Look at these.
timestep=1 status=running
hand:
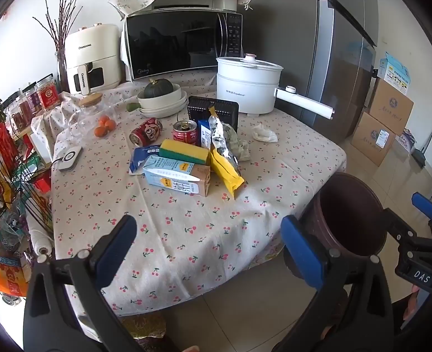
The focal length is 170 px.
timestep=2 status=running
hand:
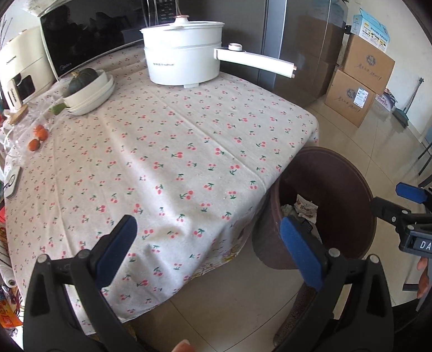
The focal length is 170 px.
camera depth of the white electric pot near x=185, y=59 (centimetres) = 34.2
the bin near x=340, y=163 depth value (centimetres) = 32.3
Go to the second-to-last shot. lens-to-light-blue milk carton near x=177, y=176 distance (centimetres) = 28.3
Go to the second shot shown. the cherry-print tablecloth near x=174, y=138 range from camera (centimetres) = 29.1
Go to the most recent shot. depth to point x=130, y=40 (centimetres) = 37.7
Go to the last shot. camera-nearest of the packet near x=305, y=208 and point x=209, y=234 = point x=209, y=234
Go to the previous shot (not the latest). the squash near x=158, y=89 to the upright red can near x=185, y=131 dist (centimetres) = 27.7
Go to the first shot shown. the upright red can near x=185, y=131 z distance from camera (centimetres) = 31.1
